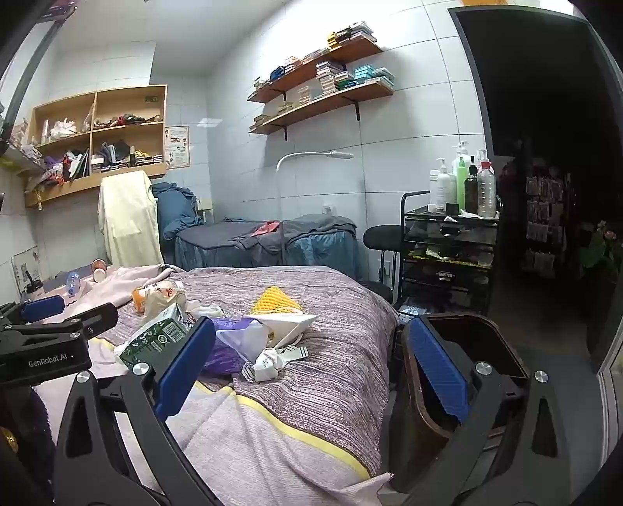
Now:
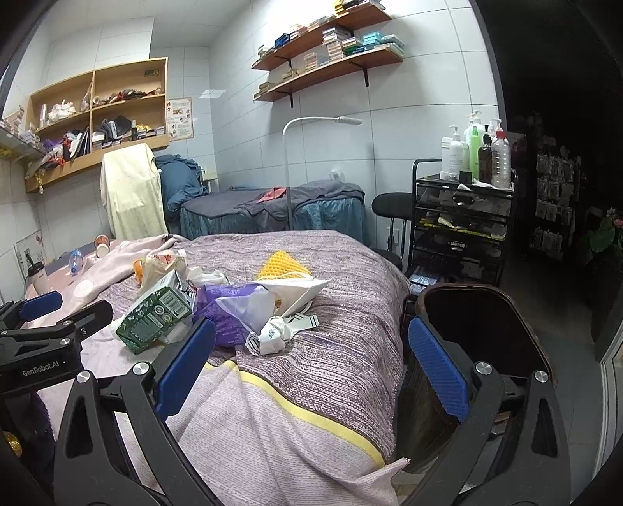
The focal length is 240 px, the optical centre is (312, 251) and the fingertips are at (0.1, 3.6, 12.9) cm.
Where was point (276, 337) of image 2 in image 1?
[269, 366]
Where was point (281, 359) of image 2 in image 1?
[274, 385]
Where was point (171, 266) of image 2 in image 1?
[172, 299]
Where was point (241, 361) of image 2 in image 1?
[237, 387]
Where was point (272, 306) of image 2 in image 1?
[266, 338]
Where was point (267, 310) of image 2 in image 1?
[261, 342]
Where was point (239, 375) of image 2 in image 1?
[236, 399]
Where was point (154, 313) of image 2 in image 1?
[157, 341]
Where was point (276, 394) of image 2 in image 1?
[269, 415]
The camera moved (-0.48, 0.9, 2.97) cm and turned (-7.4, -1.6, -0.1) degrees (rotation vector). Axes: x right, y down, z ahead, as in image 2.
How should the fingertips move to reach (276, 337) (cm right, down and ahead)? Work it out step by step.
In image 1: (269, 366)
Lens distortion: small
With the camera's turn undone = (269, 366) rotated by (7.4, 1.6, 0.1) degrees = (278, 329)
Shift in y = 329 - 337 = -8 px, too small to triangulate
Depth: about 22.1 cm
Right of the camera: about -3.6 cm
Down from the camera: about 8.4 cm
Offset = (right, down, depth) - fingertips = (-3.6, 8.4, 22.1) - (0.1, 3.6, 12.9) = (-3.7, 4.8, 9.2) cm
Is that point where the fingertips would close? no
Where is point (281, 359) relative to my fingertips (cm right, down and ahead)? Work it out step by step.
In image 1: (274, 385)
Lens distortion: too large to triangulate
Depth: about 21.6 cm
Right of the camera: about -3.0 cm
Down from the camera: about 10.4 cm
Offset = (right, down, depth) - fingertips = (-3.0, 10.4, 21.6) - (0.1, 3.6, 12.9) = (-3.1, 6.8, 8.7) cm
Is that point where the fingertips would close? no
